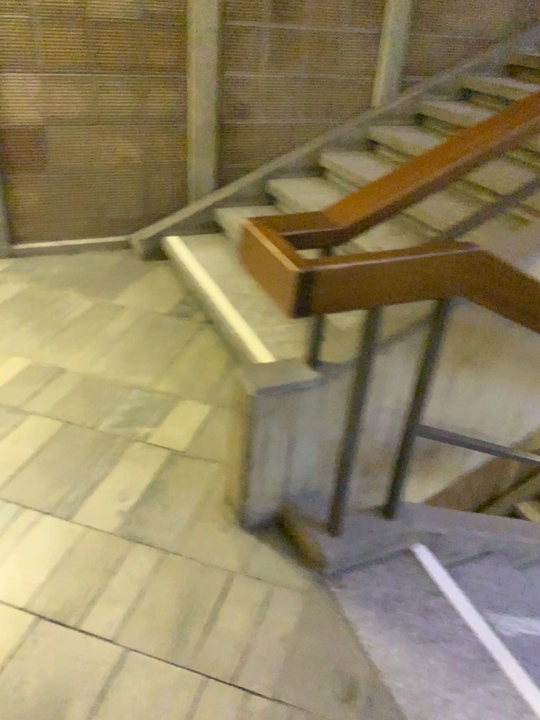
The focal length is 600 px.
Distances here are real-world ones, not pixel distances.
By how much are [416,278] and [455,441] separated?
2.51 ft

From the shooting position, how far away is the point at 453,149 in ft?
4.93

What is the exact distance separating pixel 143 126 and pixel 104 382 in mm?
1645

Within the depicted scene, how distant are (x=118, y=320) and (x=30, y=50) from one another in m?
1.40

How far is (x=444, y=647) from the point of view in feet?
5.01

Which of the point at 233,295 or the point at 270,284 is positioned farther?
the point at 233,295

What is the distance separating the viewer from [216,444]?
6.99 feet

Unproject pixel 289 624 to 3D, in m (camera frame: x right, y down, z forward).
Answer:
(0.05, 0.70, 1.54)

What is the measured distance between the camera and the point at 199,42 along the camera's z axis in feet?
10.6

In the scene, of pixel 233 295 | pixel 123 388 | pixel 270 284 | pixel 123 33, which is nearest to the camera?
pixel 270 284

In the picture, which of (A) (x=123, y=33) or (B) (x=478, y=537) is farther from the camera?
(A) (x=123, y=33)

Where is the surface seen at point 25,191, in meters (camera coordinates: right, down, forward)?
(-1.32, -0.87, 3.27)

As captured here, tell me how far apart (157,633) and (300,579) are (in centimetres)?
41

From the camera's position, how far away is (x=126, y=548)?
5.66ft

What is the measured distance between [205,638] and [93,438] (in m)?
0.88

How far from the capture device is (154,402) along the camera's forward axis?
2332mm

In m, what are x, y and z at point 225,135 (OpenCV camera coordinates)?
(-0.26, -1.28, 3.54)

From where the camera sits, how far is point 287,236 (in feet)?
4.54

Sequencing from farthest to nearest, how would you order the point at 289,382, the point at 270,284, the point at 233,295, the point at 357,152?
1. the point at 357,152
2. the point at 233,295
3. the point at 289,382
4. the point at 270,284

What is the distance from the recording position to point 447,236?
5.67 ft

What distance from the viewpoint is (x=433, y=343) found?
5.21 ft

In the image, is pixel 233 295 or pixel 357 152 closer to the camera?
pixel 233 295

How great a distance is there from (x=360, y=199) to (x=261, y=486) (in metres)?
0.86
